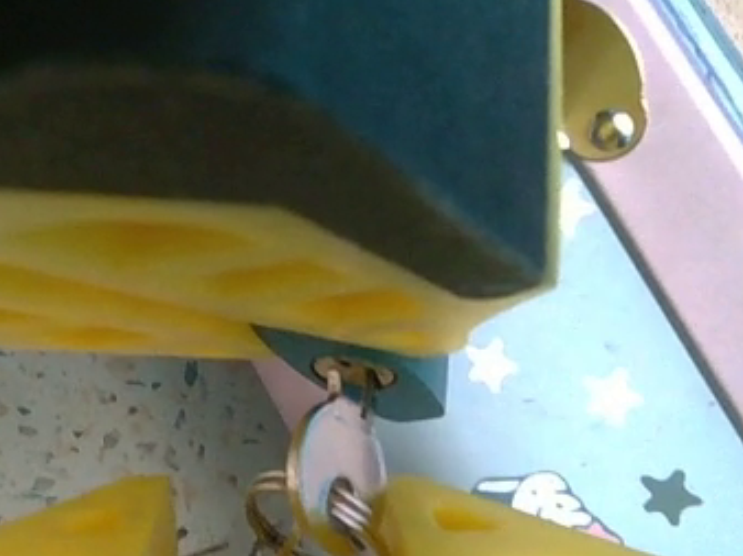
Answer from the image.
Need the vertical delta between the gripper's pointing axis and the small silvery key at 328,460 in tool coordinates. A rough figure will do. Spell it out.

up fifteen millimetres

How big is the sideways gap from the hand to the small silvery key at 328,460, and which way? A rough figure will do. Spell it out.

right five millimetres

